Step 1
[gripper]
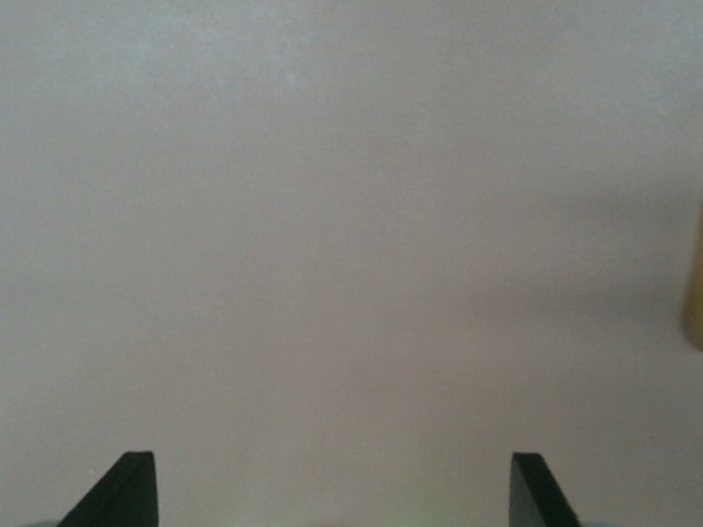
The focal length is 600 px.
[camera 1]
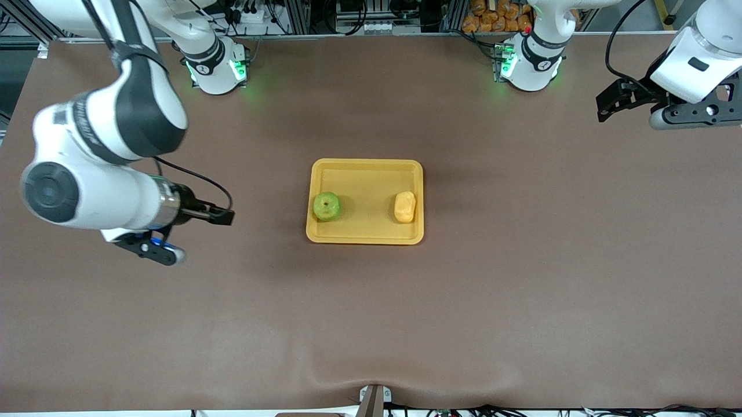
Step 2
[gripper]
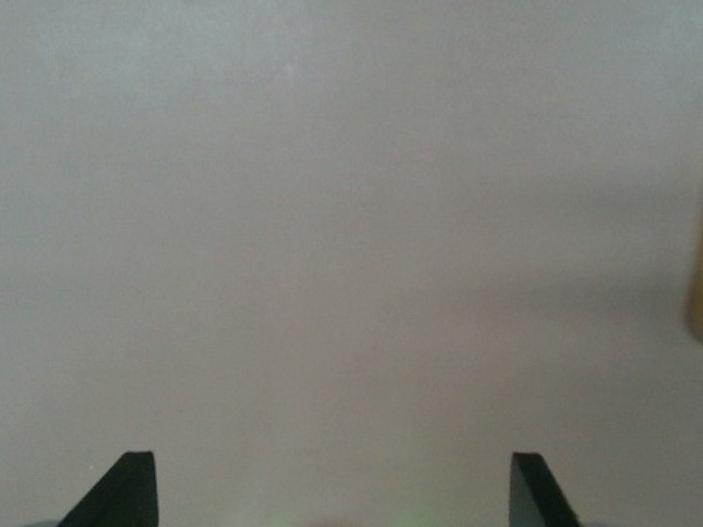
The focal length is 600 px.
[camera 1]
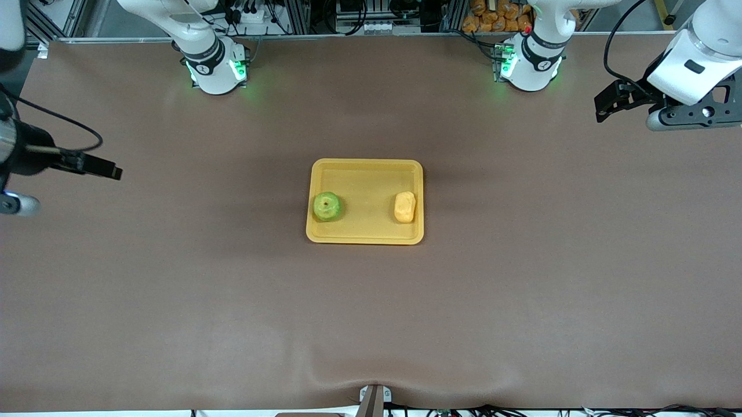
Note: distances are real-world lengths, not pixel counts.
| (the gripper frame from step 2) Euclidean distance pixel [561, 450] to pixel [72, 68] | 64 centimeters |
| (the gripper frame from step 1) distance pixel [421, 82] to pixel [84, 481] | 60 centimeters |
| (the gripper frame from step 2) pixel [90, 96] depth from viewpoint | 60 centimeters |
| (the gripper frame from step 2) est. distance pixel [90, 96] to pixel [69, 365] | 30 centimeters |
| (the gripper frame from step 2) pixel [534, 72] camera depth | 54 centimeters |
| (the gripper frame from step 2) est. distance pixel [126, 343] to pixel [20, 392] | 15 centimeters |
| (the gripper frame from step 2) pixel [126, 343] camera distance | 67 centimeters |
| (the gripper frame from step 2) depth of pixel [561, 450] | 64 centimeters |
